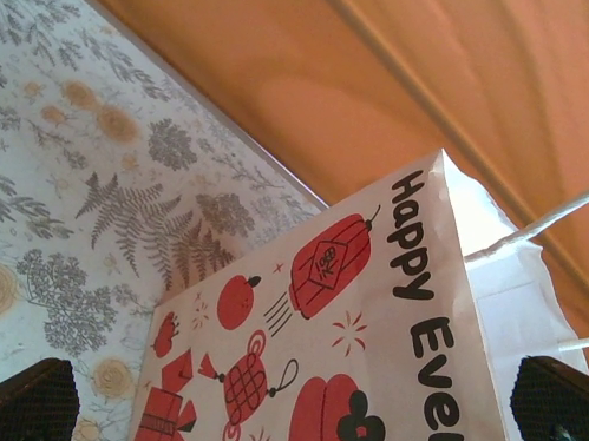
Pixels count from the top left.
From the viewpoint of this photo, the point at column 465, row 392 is 160mm away.
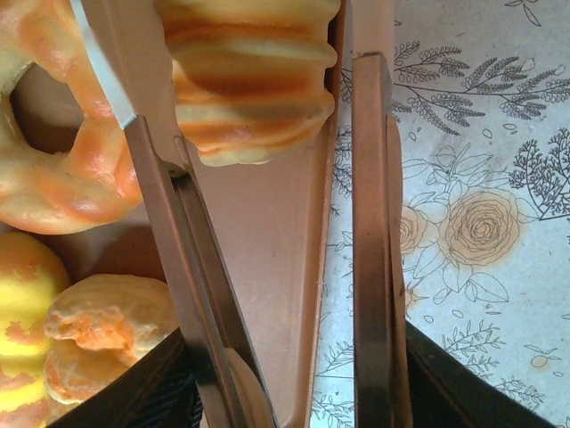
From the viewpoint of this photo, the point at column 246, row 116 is 121mm away.
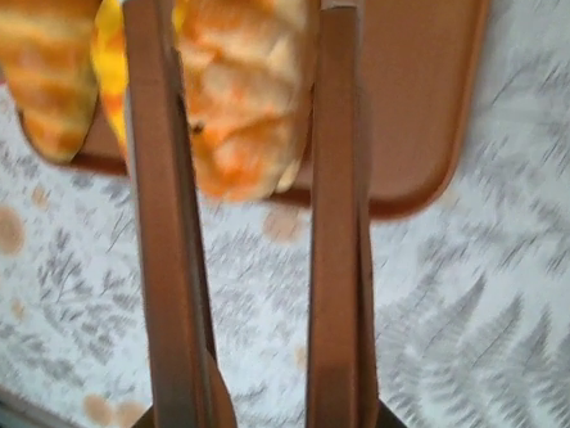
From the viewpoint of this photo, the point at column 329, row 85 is 86mm away.
